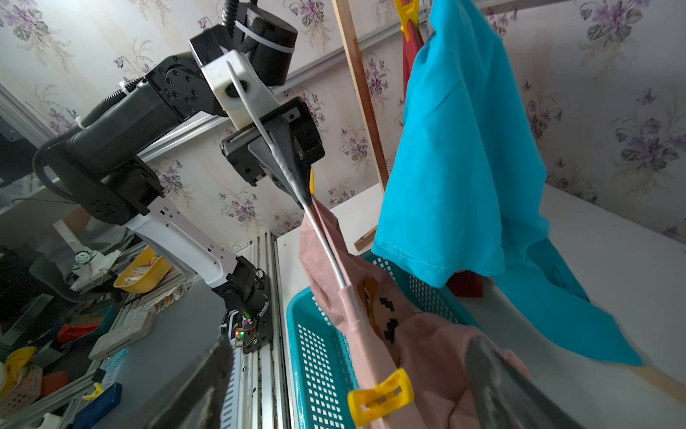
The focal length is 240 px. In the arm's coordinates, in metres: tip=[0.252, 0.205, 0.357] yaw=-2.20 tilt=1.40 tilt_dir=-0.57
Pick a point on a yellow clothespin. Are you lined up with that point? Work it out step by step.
Yellow clothespin: at (375, 403)
Spot straight below the gripper: (378, 394)
Error right in the image ≈ -0.003 m
Error up in the image ≈ -0.002 m
Image right, in the arm's axes = (cos(yaw), sin(yaw)) = (cos(-2.20), sin(-2.20)) = (-0.589, -0.808)
Image up, in the arm's axes = (-sin(yaw), cos(yaw)) = (0.808, -0.589)
Move = error right × image right + error up × image up = -0.003 × (-0.589, -0.808) + (-0.002) × (0.808, -0.589) = (0.000, 0.004) m
New position = tip + move = (0.252, 0.205) + (0.000, 0.004) = (0.252, 0.209) m
Length of the move = √(0.000² + 0.004²) = 0.004 m
Lined up (within 0.02 m)? 0.004 < 0.02, so yes
